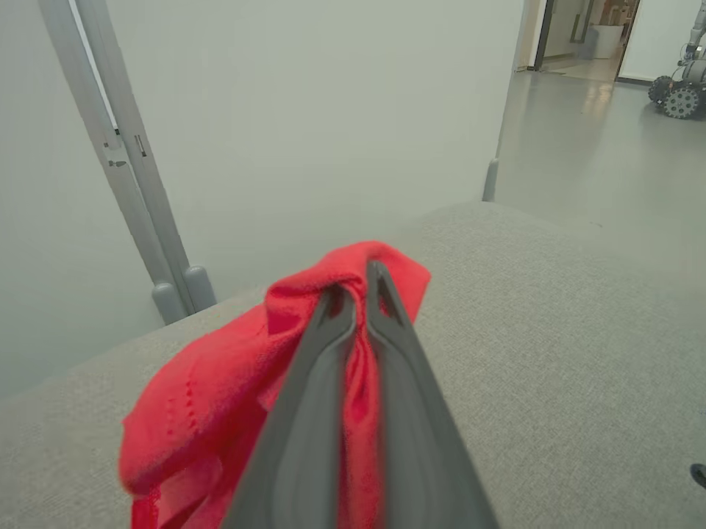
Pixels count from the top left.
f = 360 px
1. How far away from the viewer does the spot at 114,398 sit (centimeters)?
31.6 centimeters
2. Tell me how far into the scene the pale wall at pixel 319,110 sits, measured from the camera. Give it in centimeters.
71.4 centimeters
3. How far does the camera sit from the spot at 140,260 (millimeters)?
629 millimeters
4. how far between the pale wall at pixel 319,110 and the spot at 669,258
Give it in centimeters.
120.6 centimeters
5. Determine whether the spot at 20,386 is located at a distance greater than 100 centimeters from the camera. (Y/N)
N
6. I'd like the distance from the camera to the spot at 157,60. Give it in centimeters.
51.6 centimeters
